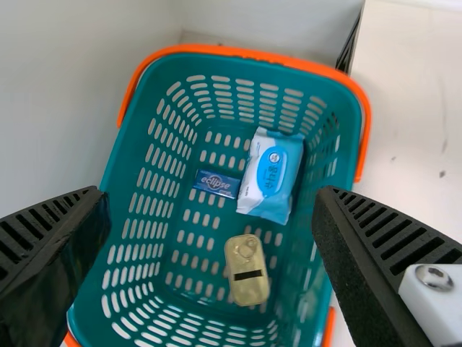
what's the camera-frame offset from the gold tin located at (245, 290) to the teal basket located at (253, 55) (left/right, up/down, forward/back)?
0.5 centimetres to the right, 31.5 centimetres up and 7.6 centimetres back

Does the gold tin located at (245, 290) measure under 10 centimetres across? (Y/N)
Y

